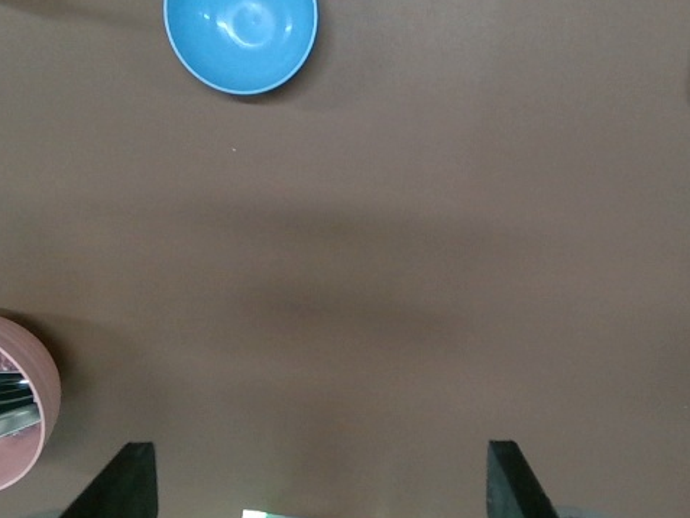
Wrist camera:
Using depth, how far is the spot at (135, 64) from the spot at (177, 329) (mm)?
281 millimeters
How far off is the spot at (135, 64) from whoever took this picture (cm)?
54.7 centimeters
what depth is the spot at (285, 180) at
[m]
0.572 meters
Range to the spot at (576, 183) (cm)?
55.7 centimeters
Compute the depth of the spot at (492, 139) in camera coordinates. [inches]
21.6 inches
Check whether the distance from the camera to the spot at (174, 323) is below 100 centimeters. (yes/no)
yes
